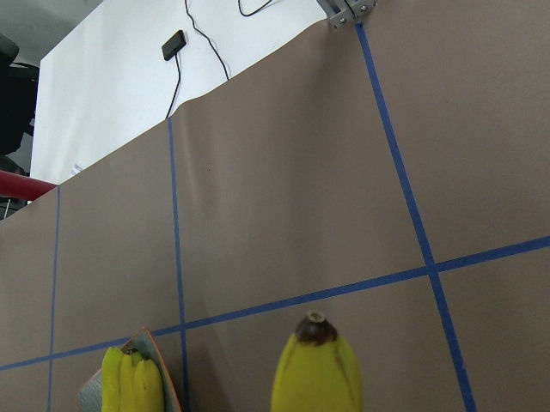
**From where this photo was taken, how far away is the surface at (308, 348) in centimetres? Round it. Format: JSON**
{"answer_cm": 13}

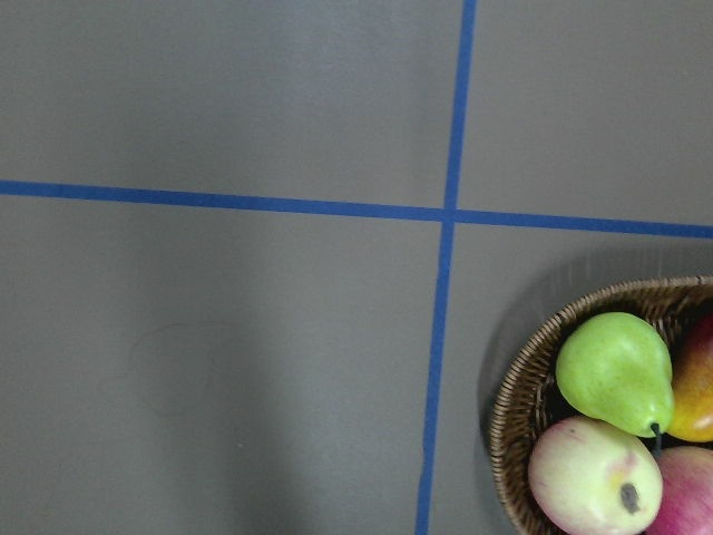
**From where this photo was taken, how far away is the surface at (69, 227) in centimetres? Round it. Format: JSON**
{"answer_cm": 37}

